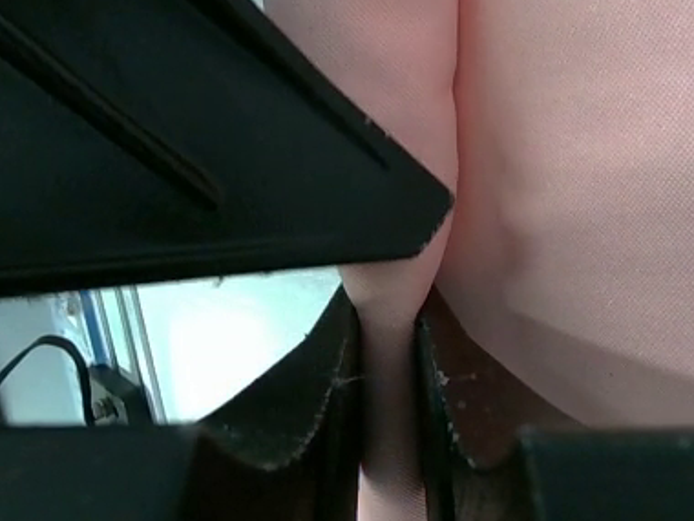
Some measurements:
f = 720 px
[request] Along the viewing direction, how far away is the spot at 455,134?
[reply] 13.1 centimeters
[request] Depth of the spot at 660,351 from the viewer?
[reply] 10.9 centimeters
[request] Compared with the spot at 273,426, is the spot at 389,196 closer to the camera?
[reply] no
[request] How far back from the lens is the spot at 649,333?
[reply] 10.9 centimeters
